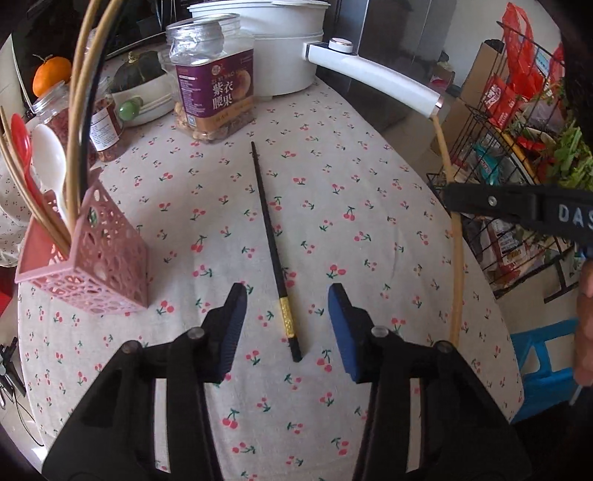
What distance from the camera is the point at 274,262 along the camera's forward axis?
19.0 centimetres

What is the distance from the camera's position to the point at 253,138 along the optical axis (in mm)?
275

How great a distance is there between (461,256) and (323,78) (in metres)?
0.483

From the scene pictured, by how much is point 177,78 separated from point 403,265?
313 mm

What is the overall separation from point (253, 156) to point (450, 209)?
0.213m

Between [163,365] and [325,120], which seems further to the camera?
[325,120]

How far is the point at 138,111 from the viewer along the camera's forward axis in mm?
222

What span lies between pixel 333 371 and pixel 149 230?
20.9cm

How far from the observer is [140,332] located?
149 mm

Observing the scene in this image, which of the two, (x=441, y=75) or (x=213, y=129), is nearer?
(x=213, y=129)

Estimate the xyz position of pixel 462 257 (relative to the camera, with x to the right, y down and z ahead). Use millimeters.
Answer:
(123, 18, 124)

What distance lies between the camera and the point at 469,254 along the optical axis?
20.4 centimetres

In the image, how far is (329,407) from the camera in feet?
0.430

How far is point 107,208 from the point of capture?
124mm

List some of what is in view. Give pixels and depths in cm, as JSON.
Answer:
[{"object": "white electric pot", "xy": [274, 48], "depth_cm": 23.9}, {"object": "pink lattice holder", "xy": [107, 259], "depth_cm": 11.5}, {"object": "cherry-print tablecloth", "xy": [371, 222], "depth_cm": 22.0}, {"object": "cashew jar", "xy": [212, 89], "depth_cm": 20.2}, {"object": "black chopstick", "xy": [272, 244], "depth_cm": 19.9}, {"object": "long handle", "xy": [374, 74], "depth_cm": 22.7}]

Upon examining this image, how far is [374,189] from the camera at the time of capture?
0.801 feet

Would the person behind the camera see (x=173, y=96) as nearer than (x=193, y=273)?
No

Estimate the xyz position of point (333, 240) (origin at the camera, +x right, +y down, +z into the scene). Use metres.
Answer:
(0.043, 0.007, 0.207)
